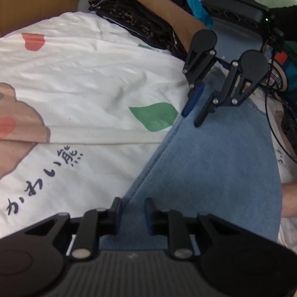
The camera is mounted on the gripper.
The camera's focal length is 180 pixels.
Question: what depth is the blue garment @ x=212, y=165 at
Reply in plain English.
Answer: Roughly 217 mm.

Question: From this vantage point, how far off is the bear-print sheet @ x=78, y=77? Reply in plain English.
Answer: Around 220 mm.

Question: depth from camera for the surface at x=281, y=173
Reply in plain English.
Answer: It's 280 mm away.

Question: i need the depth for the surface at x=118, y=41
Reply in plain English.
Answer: Roughly 308 mm from the viewpoint.

